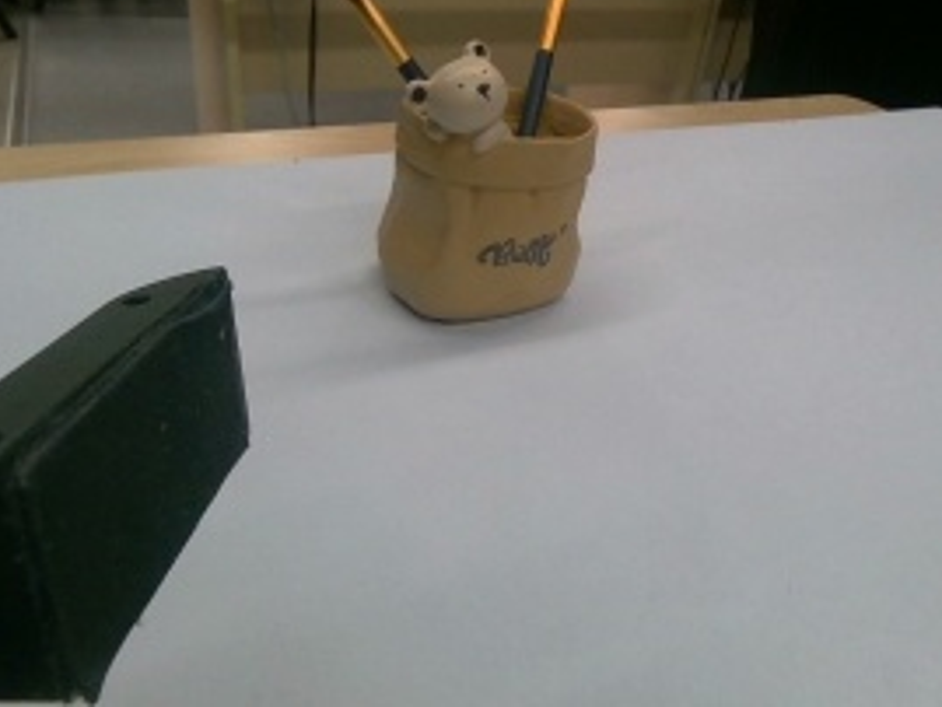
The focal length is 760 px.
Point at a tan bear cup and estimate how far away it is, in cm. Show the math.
Position in the image: (481, 225)
Edges: (392, 192), (576, 220)
Size in pixels = sqrt((576 - 392)**2 + (220 - 192)**2) = 186 px
True size ~ 7.2 cm
Distance from the camera = focal length * true size / size in pixels = 760 * 7.2 / 186 = 29.4 cm
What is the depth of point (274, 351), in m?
0.276
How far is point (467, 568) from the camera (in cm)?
20.6
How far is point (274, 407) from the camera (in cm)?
25.1
